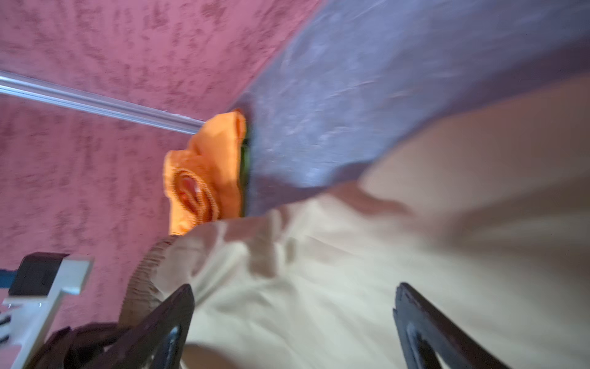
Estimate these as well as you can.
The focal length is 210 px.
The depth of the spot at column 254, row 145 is 393 mm.
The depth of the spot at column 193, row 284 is 230 mm.
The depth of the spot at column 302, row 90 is 285 mm.
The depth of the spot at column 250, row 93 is 420 mm.
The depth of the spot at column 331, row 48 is 246 mm.
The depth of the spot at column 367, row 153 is 197 mm.
